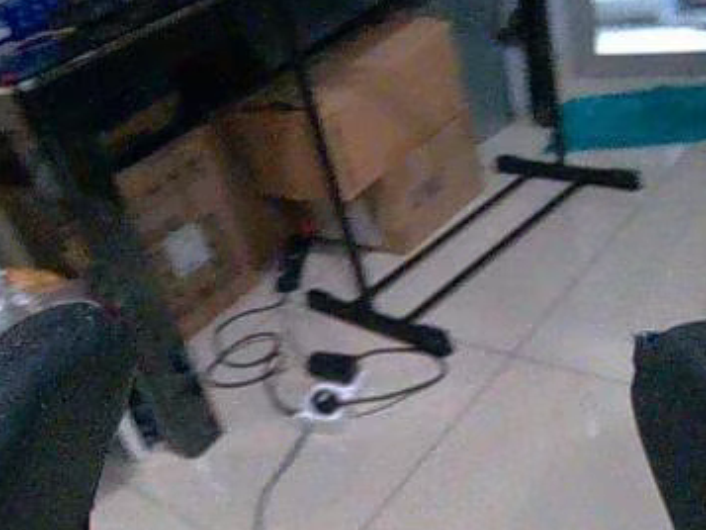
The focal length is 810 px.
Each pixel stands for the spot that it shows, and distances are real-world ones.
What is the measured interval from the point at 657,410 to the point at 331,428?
4.134 feet

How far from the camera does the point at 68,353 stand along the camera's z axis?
81mm

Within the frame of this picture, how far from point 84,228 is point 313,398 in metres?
0.456

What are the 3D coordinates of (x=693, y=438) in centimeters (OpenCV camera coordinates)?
(3.7, 1.9, 8.9)

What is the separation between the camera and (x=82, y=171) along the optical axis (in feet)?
3.688

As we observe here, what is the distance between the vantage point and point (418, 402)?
4.360 ft

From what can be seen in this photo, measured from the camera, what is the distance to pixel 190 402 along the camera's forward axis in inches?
52.46

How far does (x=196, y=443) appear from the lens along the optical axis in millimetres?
1348

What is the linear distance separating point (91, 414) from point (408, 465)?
3.863 ft

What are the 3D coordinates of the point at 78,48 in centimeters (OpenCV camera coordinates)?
(-38.6, -30.3, 113.0)

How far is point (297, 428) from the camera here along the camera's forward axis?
1348 millimetres

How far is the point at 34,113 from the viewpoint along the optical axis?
1051mm

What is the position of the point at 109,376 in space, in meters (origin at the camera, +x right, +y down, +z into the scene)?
(-0.027, 0.012, 0.088)

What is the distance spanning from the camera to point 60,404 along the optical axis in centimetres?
7.6

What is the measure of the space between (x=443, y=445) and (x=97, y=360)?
119.1 centimetres

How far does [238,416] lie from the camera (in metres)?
1.410
